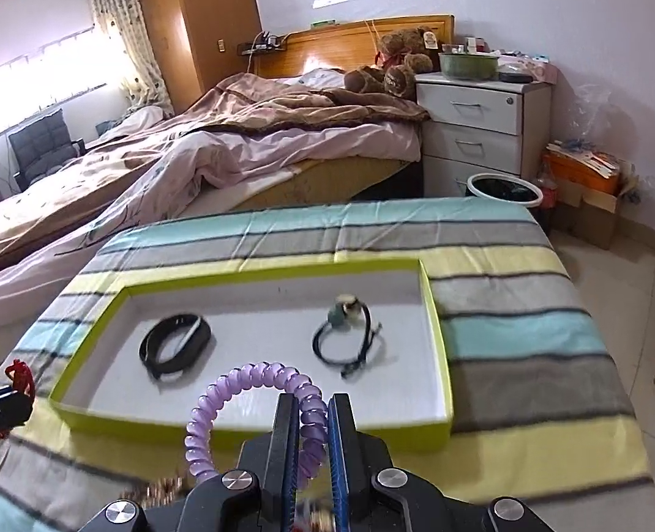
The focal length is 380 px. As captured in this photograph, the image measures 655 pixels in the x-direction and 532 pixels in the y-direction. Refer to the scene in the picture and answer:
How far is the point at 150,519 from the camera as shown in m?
0.061

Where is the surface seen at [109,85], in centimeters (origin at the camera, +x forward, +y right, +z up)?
(235.3, -166.3, 148.1)

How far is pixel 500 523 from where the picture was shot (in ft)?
0.186

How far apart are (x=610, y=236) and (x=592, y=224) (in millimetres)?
93

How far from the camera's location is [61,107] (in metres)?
2.050

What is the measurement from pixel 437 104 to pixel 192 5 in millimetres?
1812

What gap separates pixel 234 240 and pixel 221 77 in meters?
2.246

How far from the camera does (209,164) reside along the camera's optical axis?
885mm

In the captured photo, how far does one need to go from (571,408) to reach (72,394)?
36.3cm

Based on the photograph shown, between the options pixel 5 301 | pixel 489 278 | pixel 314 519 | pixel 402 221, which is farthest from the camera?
pixel 5 301

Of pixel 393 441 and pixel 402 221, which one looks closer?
pixel 393 441

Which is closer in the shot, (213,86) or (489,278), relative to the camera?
(489,278)

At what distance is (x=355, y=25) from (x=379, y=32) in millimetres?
158

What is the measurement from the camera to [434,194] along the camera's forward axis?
4.584 ft

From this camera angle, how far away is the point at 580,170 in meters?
1.108

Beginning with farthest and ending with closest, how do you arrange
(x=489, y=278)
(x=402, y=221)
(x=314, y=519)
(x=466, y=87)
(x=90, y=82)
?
(x=90, y=82)
(x=466, y=87)
(x=402, y=221)
(x=489, y=278)
(x=314, y=519)

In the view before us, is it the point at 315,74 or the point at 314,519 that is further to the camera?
the point at 315,74

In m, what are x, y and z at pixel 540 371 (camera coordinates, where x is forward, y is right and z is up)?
(0.219, 0.146, -0.067)

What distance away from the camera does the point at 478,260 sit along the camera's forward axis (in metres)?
0.336

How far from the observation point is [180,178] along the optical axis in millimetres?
809

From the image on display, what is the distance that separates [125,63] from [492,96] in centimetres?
264.5

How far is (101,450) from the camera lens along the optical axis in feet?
0.683

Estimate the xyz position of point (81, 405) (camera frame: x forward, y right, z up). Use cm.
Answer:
(24.1, -19.9, -10.7)
